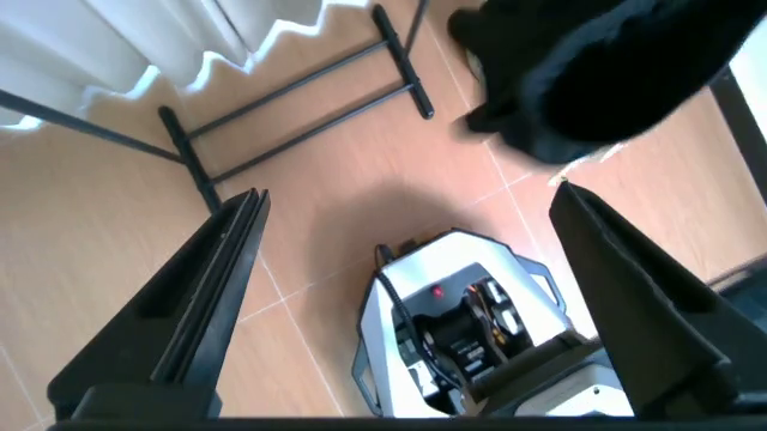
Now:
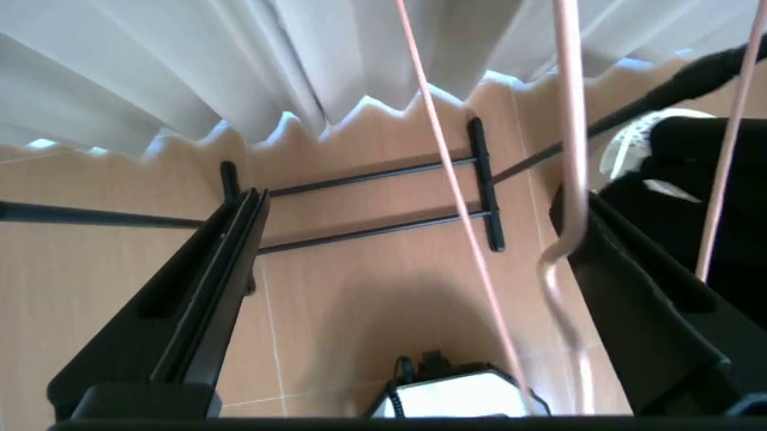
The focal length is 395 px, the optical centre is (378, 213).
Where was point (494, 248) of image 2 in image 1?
[425, 115]
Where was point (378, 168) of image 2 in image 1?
[303, 74]
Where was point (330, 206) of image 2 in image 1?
[270, 121]
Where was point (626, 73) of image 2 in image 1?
out of view
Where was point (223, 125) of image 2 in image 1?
[151, 71]
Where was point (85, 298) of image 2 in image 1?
[71, 270]
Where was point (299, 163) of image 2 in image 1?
[229, 90]
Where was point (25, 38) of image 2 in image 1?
out of view
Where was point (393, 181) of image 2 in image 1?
[320, 82]
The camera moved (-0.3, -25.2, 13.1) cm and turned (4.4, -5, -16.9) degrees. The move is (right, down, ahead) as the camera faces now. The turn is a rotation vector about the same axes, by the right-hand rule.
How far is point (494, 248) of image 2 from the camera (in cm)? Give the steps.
In image 1: (425, 115)
Lens distortion: small
Corrected for the turn = (425, 115) rotated by (-4.4, 5, 16.9) degrees = (481, 168)
Parallax in y = 168 - 248 = -80 px
Pixels from centre = 168 - 213 = -45 px
Depth = (focal length × move down - pixels from centre × move ahead) / parallax = (395 × (-25.2) - (-45) × 13.1) / (-80) = (-9954 - (-589.5)) / (-80) = -9364.5 / (-80) = 117.1 cm
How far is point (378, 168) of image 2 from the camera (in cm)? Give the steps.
In image 1: (303, 74)
Lens distortion: small
Corrected for the turn = (303, 74) rotated by (-4.4, 5, 16.9) degrees = (377, 98)
Parallax in y = 98 - 168 = -70 px
Pixels from centre = 98 - 213 = -115 px
Depth = (focal length × move down - pixels from centre × move ahead) / parallax = (395 × (-25.2) - (-115) × 13.1) / (-70) = (-9954 - (-1506.5)) / (-70) = -8447.5 / (-70) = 120.7 cm
